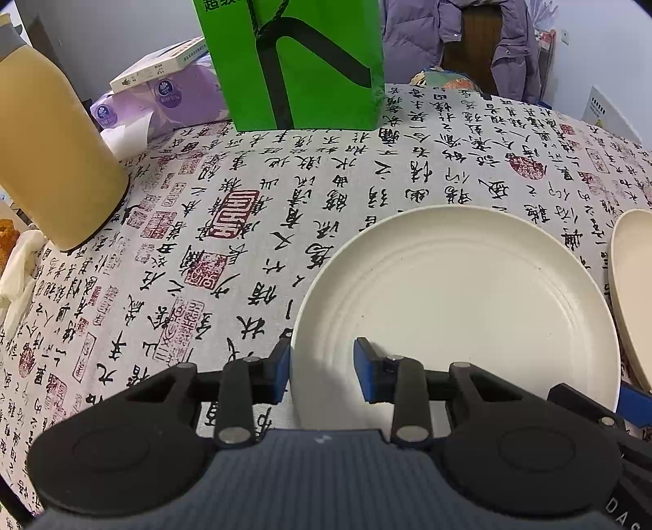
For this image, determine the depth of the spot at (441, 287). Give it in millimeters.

Roughly 179 millimeters from the viewpoint.

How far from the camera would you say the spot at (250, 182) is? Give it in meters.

0.279 meters from the camera.

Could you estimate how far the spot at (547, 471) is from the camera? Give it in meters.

Approximately 0.039 meters.

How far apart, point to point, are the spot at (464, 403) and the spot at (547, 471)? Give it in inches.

1.3 inches

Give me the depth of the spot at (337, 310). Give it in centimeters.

The spot at (337, 310) sits about 17.7 centimeters away.

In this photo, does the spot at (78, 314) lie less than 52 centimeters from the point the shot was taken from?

Yes

